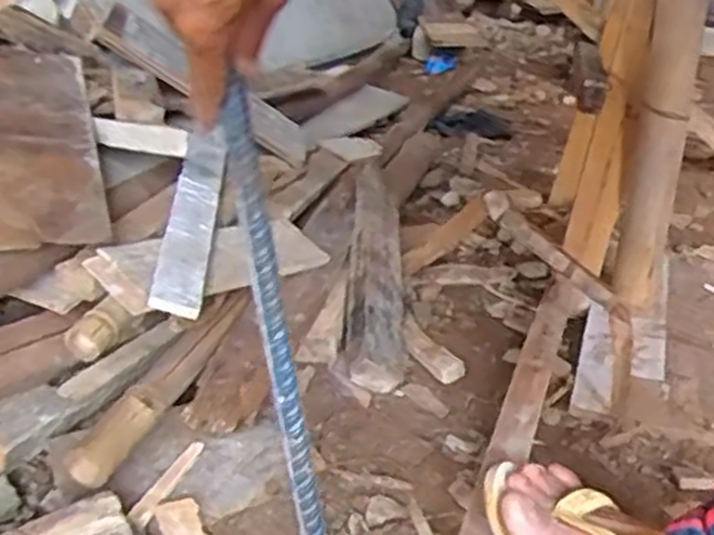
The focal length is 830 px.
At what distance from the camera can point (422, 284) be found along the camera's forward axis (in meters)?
1.153

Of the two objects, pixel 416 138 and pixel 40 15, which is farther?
pixel 416 138

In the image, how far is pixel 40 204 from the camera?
0.876 meters

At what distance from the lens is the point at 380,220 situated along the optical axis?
1.145 metres

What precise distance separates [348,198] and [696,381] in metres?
0.538

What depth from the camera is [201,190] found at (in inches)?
40.92

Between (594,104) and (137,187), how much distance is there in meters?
0.575

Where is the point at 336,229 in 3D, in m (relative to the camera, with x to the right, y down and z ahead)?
(-0.029, -0.052, 1.147)

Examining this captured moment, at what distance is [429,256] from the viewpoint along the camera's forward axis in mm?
1080

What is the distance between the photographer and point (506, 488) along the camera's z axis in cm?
57.9

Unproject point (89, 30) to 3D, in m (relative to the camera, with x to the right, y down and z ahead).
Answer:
(-0.516, -0.457, 1.619)

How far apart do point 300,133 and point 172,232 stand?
544 mm

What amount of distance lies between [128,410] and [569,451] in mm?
452

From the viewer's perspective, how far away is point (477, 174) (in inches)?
62.31

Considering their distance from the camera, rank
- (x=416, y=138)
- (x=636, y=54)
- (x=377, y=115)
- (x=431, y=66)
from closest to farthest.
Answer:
(x=636, y=54) < (x=416, y=138) < (x=377, y=115) < (x=431, y=66)

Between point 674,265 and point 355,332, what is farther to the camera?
point 674,265

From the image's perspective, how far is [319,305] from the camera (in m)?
1.019

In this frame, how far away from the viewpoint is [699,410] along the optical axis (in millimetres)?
920

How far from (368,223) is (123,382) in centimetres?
40.3

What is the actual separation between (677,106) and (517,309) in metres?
0.326

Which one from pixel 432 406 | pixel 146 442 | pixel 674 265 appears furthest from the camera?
pixel 674 265

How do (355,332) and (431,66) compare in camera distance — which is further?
(431,66)

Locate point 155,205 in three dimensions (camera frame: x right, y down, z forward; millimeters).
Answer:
(-250, -76, 1034)
